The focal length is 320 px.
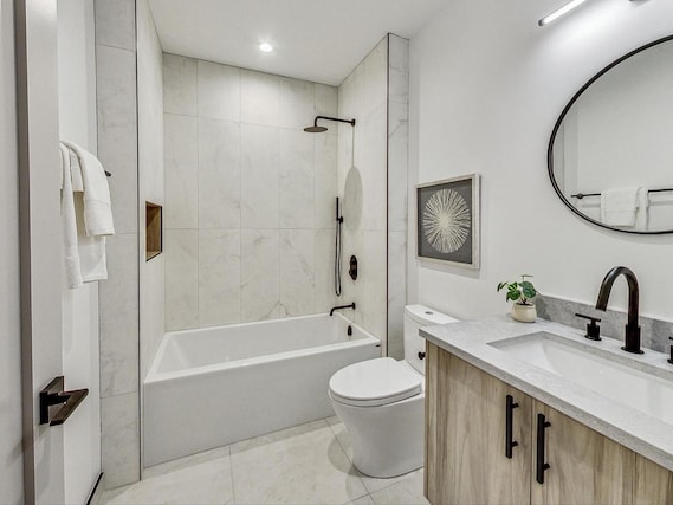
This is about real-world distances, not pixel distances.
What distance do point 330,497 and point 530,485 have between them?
3.53 feet

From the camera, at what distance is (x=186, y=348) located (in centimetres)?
263

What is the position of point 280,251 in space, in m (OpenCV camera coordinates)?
(-0.52, -0.01, 3.01)

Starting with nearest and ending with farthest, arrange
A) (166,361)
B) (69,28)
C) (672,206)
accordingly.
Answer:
(672,206) < (69,28) < (166,361)

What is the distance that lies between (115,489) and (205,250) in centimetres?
164

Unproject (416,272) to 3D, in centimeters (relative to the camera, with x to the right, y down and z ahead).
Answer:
(58, 15, 233)

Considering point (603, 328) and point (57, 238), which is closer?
point (57, 238)

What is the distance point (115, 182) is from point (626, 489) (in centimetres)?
218

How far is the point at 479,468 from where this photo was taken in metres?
1.10

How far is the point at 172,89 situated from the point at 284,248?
157cm

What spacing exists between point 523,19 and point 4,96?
1944mm

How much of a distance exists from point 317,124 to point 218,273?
165 cm

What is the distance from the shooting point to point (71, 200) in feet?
3.59

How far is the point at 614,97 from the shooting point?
122 centimetres

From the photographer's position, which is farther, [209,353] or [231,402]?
[209,353]

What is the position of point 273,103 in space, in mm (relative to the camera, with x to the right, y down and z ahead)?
(-560, -1331, 2900)

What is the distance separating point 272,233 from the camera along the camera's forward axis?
2966mm

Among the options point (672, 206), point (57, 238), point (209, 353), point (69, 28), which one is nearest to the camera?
point (57, 238)

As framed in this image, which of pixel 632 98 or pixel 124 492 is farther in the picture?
pixel 124 492

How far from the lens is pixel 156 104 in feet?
7.41

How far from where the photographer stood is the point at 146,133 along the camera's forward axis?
1.89 metres

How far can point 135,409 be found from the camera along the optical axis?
1.73m

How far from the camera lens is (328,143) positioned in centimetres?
313
